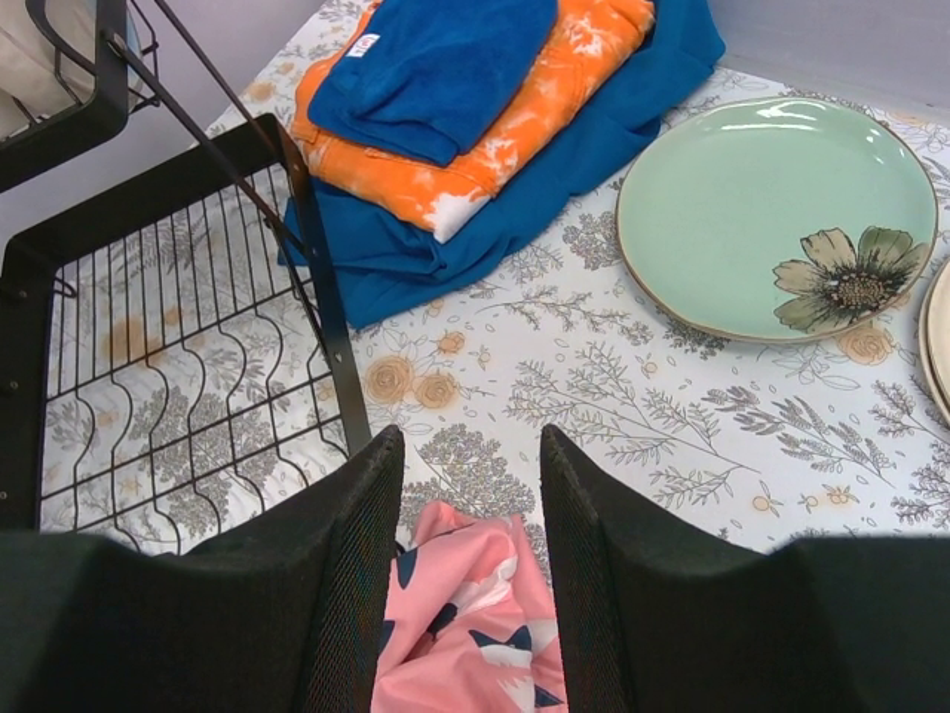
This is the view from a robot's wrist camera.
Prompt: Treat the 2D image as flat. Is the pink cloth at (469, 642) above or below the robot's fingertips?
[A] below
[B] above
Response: A

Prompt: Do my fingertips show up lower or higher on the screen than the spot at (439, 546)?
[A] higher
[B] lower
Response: A

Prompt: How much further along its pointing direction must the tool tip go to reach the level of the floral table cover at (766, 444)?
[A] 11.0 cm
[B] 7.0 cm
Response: A

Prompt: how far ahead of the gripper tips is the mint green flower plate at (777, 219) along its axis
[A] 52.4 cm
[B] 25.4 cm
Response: B

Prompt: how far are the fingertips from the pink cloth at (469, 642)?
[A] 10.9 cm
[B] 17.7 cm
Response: B

